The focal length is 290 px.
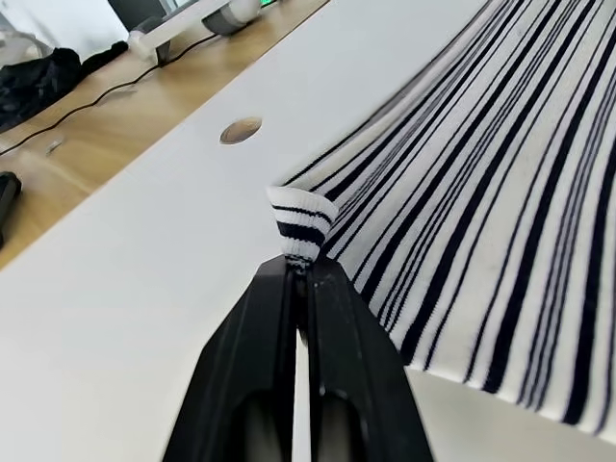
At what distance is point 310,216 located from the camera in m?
0.090

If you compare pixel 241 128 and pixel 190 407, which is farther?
pixel 241 128

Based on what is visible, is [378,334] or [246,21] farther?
[246,21]

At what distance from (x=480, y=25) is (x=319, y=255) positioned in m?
0.289

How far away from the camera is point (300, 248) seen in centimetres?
8.3

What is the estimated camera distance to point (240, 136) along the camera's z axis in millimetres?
291

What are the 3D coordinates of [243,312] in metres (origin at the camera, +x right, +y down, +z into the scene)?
(-0.015, 0.015, 0.065)

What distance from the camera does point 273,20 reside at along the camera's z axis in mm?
521

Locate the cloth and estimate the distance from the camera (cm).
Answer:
(299, 231), 8.9 cm

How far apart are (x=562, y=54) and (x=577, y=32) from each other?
35 mm

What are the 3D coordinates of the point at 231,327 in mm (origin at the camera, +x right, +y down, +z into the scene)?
(-17, 17, 62)

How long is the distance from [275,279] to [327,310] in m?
0.017

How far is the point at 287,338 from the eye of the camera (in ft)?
0.199

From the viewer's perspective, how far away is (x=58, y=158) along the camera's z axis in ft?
1.466

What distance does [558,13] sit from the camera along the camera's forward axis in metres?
0.224

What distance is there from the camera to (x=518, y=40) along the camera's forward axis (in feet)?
0.703

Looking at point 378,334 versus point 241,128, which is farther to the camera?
point 241,128
